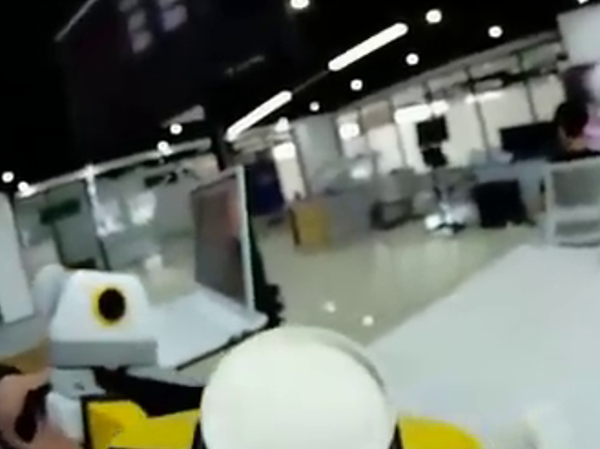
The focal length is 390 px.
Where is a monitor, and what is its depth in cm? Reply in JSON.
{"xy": [223, 254], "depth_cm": 68.3}
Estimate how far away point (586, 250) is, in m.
0.858
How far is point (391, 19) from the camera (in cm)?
387.7
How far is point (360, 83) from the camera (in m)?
5.079
